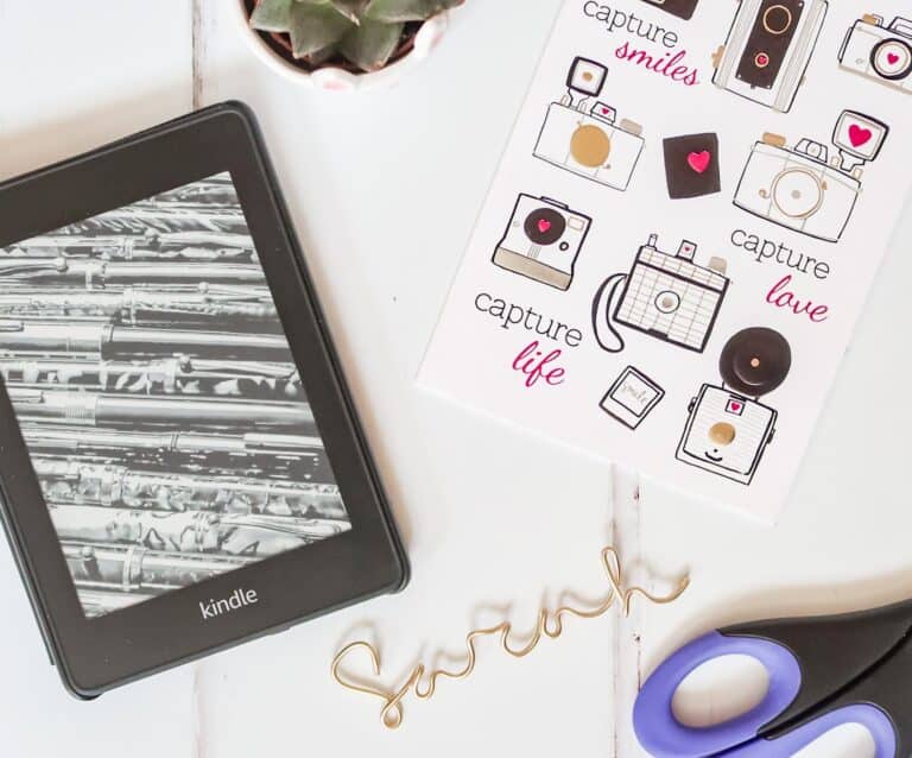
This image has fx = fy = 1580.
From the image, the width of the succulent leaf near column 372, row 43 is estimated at 2.0 centimetres.
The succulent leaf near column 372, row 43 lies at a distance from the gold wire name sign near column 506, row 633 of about 19.4 centimetres.
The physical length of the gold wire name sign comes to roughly 11.6 centimetres.
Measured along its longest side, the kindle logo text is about 1.9 centimetres.
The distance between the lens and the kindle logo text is 51.4 centimetres.
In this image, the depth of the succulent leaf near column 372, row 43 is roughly 47.7 centimetres.
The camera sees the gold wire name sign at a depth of 51.9 centimetres.
